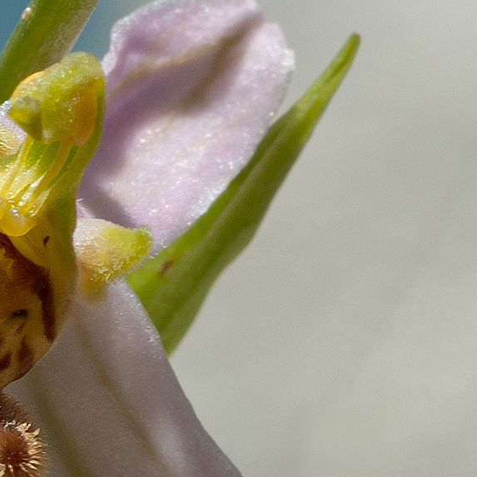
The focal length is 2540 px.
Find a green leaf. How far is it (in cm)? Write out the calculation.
Position in the image: (231, 214)
Edge pixels: (155, 324), (358, 39)
Size in the image = √((358 - 155)² + (324 - 39)²) = 350 px
True size ≈ 1.0 cm
Depth = focal length · true size / size in the image = 2540 · 1.0 / 350 = 7.3 cm
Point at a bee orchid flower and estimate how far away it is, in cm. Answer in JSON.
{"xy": [106, 363], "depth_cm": 7.1}
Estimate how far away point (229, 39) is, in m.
0.07
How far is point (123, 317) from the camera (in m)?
0.07
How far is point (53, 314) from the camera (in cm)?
7.0
